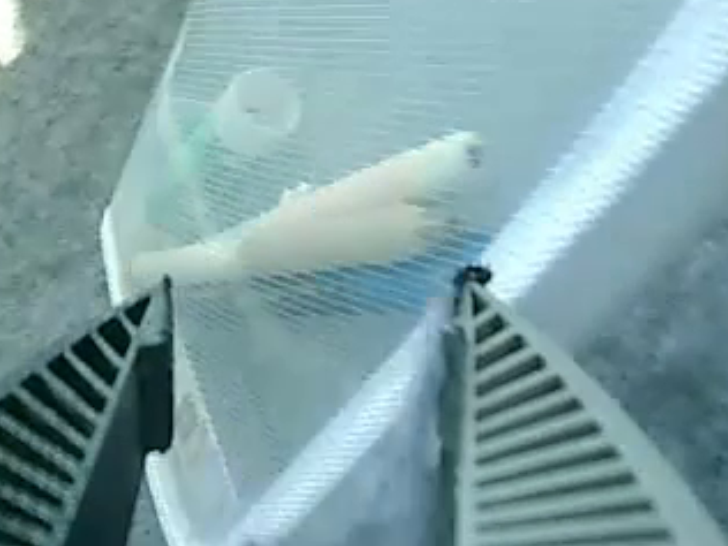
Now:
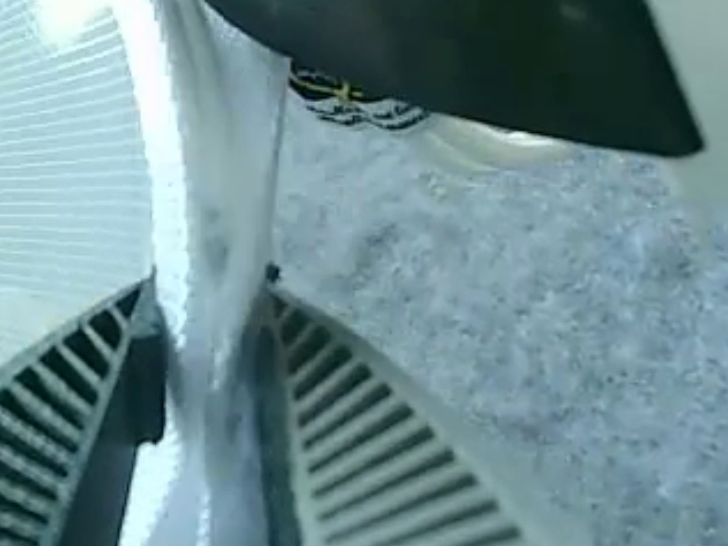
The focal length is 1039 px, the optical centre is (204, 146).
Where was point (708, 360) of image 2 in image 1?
out of view
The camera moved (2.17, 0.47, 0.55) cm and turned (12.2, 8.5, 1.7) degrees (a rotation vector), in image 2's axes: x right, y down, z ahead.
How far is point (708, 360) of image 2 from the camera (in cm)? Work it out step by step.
In image 1: out of view, so can't triangulate
Depth by eye ≈ 27.0 cm
